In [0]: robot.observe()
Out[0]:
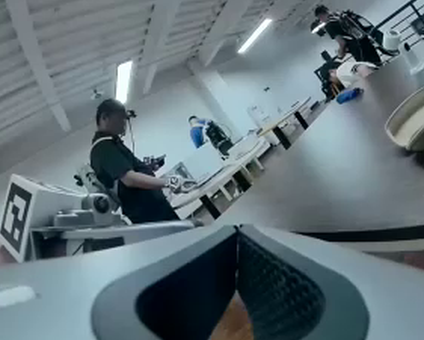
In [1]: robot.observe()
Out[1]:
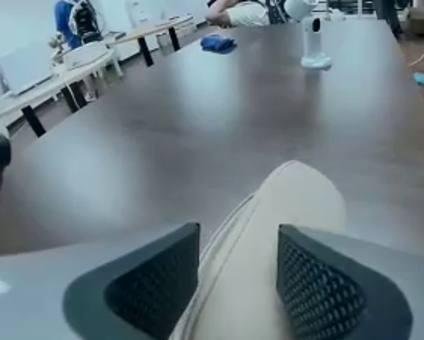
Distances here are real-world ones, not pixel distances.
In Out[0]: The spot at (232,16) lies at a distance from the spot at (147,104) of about 250 centimetres.
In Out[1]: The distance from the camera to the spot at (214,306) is 16 centimetres.
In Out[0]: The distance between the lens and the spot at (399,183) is 29 centimetres.
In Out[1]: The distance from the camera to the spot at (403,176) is 21 centimetres.
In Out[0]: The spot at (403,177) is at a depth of 29 centimetres.
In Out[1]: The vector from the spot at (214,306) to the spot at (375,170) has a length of 21 centimetres.
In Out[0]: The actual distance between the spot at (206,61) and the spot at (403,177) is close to 520 centimetres.
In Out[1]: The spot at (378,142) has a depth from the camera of 25 centimetres.
